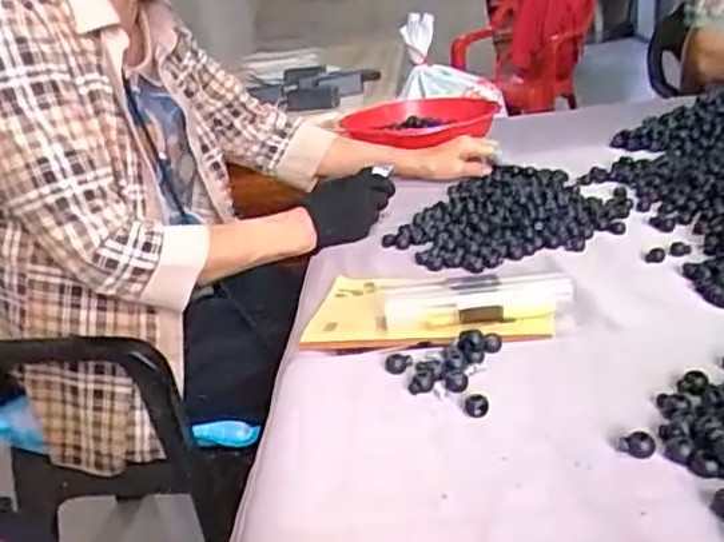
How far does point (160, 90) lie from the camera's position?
955mm

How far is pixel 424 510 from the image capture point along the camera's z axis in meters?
0.417

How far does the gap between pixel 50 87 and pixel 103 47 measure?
9.6 centimetres

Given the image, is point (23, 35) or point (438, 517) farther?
point (23, 35)

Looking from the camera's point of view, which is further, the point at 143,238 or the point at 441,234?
the point at 441,234

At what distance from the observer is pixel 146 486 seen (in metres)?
0.872

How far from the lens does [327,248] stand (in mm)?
885

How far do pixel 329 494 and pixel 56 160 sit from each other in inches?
18.80

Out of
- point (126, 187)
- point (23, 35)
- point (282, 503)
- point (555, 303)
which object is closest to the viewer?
point (282, 503)

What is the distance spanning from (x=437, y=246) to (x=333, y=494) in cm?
44.0

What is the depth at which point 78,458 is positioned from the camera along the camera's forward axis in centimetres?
86.9

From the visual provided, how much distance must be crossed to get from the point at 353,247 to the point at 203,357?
224mm

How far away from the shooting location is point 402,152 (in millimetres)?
1070

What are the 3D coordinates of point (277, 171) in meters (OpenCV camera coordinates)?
(-0.125, -0.147, 1.107)

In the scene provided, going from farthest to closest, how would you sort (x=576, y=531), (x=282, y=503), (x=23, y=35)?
1. (x=23, y=35)
2. (x=282, y=503)
3. (x=576, y=531)

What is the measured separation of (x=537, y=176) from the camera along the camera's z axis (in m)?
1.017

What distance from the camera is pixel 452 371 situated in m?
0.539

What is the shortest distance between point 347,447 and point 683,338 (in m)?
0.274

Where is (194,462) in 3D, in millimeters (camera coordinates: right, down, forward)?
(-193, 221, 863)

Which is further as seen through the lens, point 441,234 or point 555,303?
point 441,234

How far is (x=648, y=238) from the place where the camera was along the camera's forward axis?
0.814 metres

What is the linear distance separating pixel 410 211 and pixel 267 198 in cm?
24.1

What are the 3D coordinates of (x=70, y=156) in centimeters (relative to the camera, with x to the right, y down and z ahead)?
(-29.1, -11.4, 74.8)
